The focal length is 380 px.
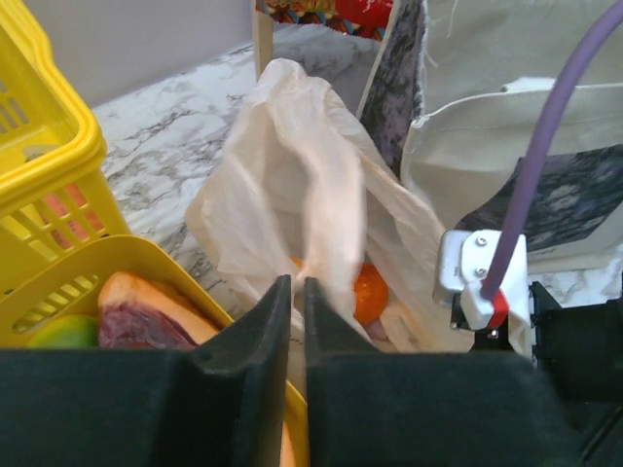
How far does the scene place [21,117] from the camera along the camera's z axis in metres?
0.499

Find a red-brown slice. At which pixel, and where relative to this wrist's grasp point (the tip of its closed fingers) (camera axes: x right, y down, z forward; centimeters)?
[137,322], offset (-15.5, 5.8, 19.7)

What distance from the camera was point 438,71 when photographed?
38.8 cm

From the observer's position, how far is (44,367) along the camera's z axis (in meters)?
0.033

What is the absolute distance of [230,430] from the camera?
5.1 centimetres

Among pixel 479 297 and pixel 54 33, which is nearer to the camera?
pixel 479 297

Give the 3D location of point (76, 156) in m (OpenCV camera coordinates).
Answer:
(-0.154, -0.053, 0.245)

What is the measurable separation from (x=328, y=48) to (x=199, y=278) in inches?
17.95

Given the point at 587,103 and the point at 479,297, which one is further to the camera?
the point at 587,103

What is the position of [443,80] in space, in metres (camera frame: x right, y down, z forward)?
(0.138, -0.169, 0.404)

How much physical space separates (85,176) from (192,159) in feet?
0.861

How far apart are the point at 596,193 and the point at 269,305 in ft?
1.144

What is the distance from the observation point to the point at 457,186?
1.018 feet

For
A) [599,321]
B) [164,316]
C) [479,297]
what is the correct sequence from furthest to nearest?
[164,316], [599,321], [479,297]

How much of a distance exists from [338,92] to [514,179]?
1.283ft

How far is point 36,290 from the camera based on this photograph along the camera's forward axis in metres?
0.337

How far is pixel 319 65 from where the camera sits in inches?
25.10

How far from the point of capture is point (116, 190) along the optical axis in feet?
1.652
